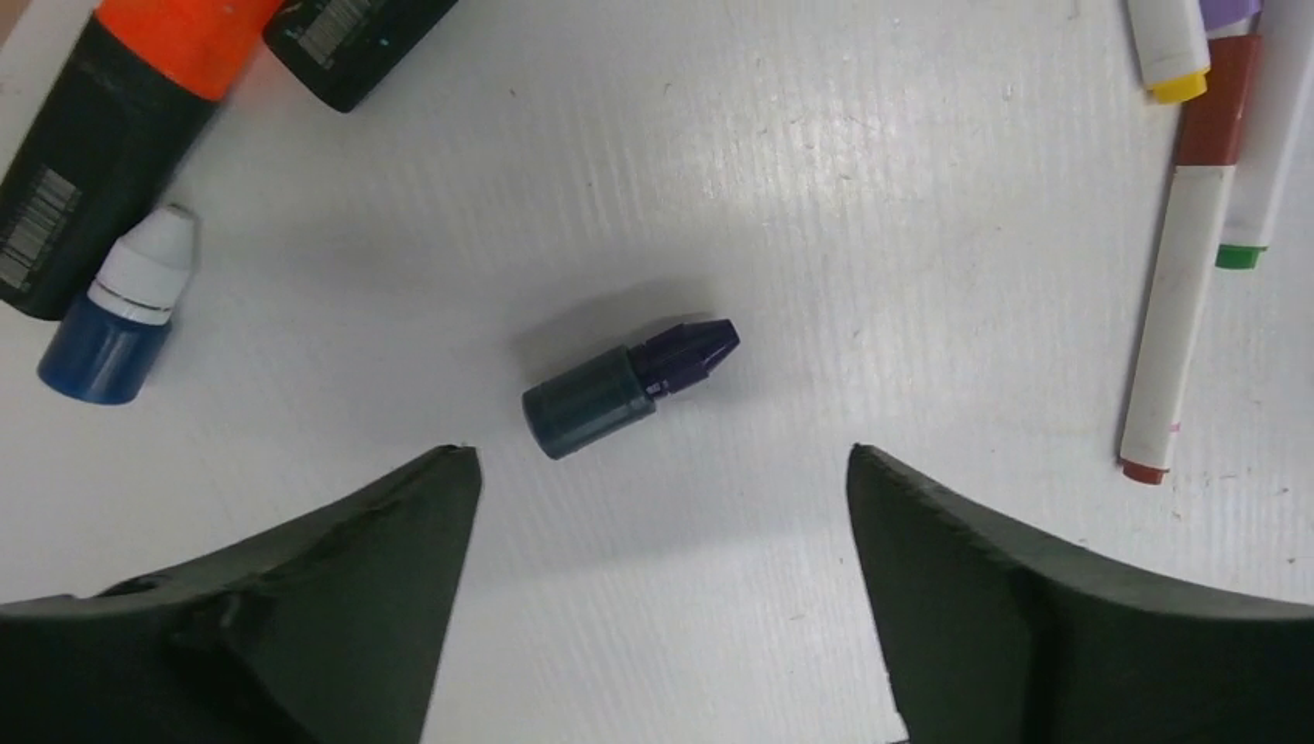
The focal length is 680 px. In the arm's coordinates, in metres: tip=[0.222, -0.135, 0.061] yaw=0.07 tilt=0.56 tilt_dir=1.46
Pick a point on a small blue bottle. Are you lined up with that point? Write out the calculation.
Small blue bottle: pixel (115, 310)
Going straight down, the gripper lands at: (649, 416)
Offset right in the image ≈ -0.126 m
Offset up in the image ≈ 0.031 m
Image right, in the arm's axes = (cos(yaw), sin(yaw)) = (cos(0.07), sin(0.07)) = (0.998, 0.070)
Image up, in the arm's axes = (-sin(yaw), cos(yaw)) = (-0.070, 0.998)
Move = offset right * image right + offset up * image up = -0.126 * (0.998, 0.070) + 0.031 * (-0.070, 0.998) = (-0.128, 0.022) m
Goal = tip + move = (0.222, -0.135) + (-0.128, 0.022) = (0.094, -0.113) m
Length of the move = sqrt((-0.128)^2 + 0.022^2) = 0.130 m
Lined up (within 0.02 m)? 0.130 >= 0.02, so no
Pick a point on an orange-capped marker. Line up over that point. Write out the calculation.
Orange-capped marker: pixel (124, 78)
Going straight down, the gripper lands at: (649, 416)
Offset right in the image ≈ -0.112 m
Offset up in the image ≈ 0.081 m
Image right, in the arm's axes = (cos(yaw), sin(yaw)) = (cos(0.07), sin(0.07)) = (0.998, 0.070)
Image up, in the arm's axes = (-sin(yaw), cos(yaw)) = (-0.070, 0.998)
Move = offset right * image right + offset up * image up = -0.112 * (0.998, 0.070) + 0.081 * (-0.070, 0.998) = (-0.117, 0.073) m
Goal = tip + move = (0.222, -0.135) + (-0.117, 0.073) = (0.105, -0.062) m
Length of the move = sqrt((-0.117)^2 + 0.073^2) = 0.138 m
Lined up to begin with (within 0.02 m)? 0.138 >= 0.02, so no
